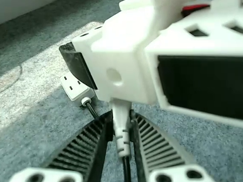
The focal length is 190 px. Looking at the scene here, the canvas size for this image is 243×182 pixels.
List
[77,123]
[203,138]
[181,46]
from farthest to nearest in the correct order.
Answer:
1. [77,123]
2. [203,138]
3. [181,46]

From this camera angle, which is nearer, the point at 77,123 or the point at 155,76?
the point at 155,76

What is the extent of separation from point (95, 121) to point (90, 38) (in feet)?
0.159

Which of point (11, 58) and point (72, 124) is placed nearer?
point (72, 124)

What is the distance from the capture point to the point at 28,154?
218 millimetres

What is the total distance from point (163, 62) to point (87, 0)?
60.5cm

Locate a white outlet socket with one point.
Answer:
(76, 84)

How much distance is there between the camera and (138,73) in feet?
0.295

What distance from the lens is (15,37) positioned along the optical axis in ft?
1.420

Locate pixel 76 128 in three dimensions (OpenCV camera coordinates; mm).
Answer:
(-56, 47, 241)

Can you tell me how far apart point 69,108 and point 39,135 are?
0.167 feet

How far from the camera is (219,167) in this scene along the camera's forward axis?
19.6cm

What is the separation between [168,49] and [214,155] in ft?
0.574

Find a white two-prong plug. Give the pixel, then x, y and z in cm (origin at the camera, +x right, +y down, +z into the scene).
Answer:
[121, 131], at (0.0, 2.5, 11.7)

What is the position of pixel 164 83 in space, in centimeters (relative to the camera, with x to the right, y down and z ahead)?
(2.0, -0.3, 8.6)

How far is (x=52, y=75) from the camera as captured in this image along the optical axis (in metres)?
0.324

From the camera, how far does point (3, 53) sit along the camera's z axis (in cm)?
38.1

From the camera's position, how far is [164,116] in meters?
0.250

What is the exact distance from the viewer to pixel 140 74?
0.295 feet
